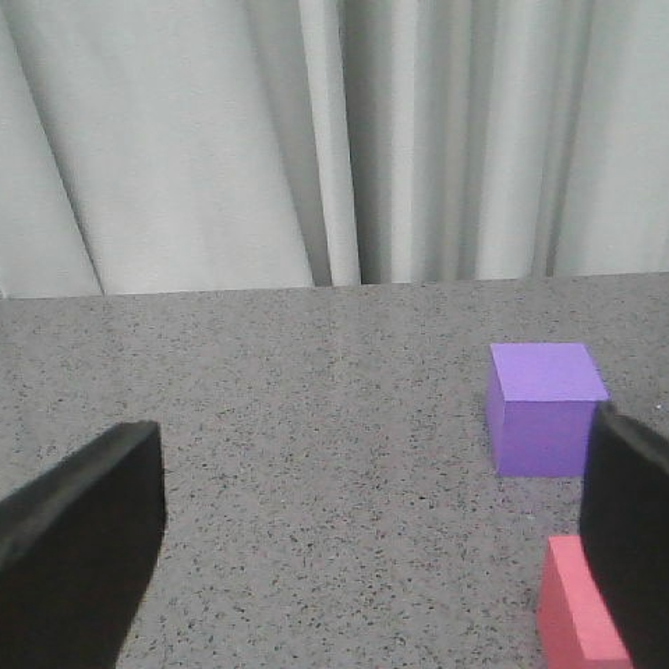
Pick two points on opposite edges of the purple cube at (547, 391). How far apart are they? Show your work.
Physical size ≈ 8.3 cm
Endpoints: (547, 343), (547, 475)
Size in pixels = 475 − 343 = 132 px
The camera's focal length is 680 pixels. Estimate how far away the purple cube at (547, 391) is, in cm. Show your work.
Depth = focal length × physical size ÷ size in pixels = 680 × 8.3 ÷ 132 = 42.8 cm
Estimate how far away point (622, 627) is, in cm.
9.4
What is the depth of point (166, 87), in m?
0.560
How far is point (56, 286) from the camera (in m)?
0.631
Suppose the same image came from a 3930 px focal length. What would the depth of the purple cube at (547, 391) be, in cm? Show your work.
Depth = focal length × physical size ÷ size in pixels = 3930 × 8.3 ÷ 132 = 247.1 cm
